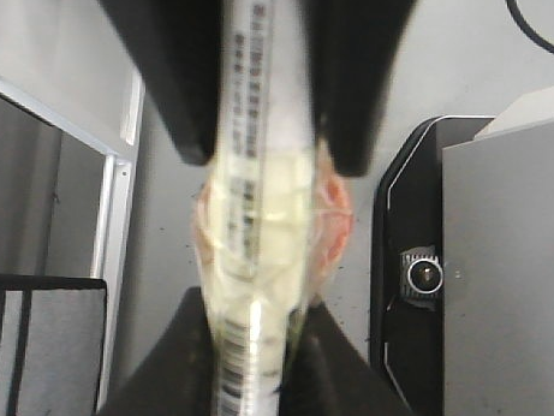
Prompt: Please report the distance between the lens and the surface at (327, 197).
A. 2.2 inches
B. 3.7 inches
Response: B

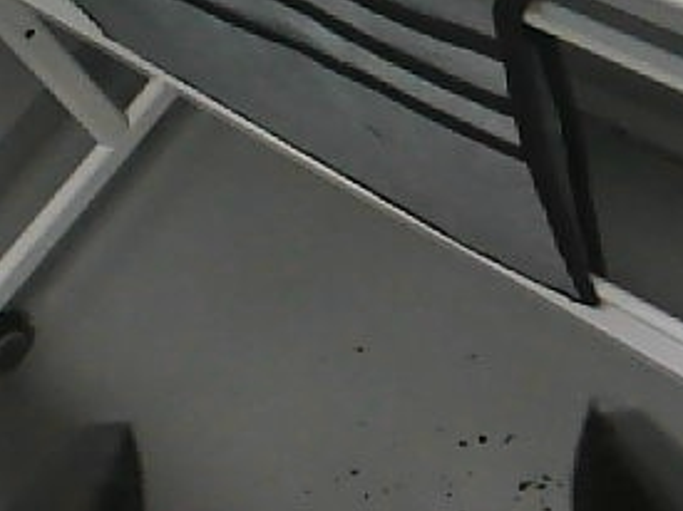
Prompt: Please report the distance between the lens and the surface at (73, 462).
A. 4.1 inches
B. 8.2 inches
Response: A

